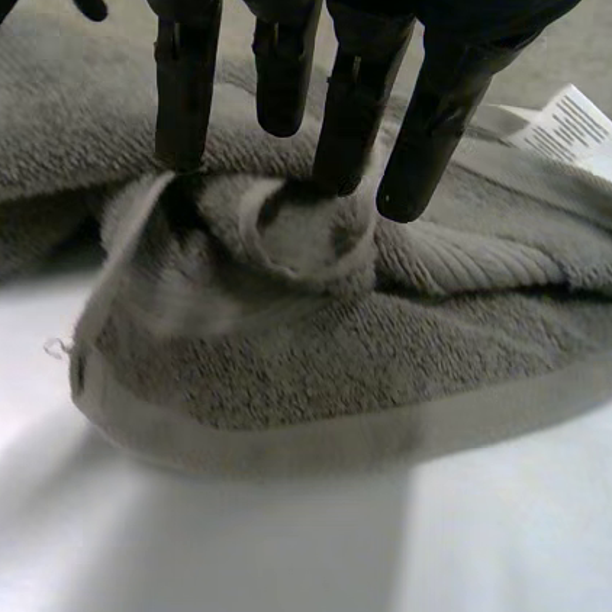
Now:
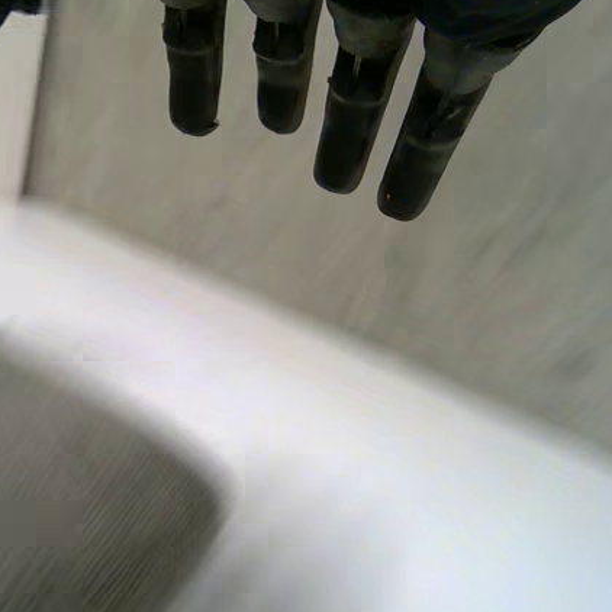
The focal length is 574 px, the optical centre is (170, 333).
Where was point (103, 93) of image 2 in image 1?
out of view
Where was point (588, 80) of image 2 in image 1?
out of view
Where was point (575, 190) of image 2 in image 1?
out of view
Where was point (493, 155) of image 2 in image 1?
out of view
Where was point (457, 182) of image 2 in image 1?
out of view
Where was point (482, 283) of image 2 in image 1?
out of view
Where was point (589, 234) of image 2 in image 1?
out of view
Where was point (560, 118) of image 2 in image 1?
out of view
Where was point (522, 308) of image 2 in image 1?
out of view
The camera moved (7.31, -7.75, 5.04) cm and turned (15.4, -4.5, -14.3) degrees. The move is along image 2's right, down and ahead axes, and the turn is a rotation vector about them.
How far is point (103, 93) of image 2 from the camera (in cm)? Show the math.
In image 1: out of view, so can't triangulate
Depth by eye ≈ 81.6 cm
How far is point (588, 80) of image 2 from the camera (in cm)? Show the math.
In image 1: out of view, so can't triangulate
Depth by eye ≈ 49.2 cm
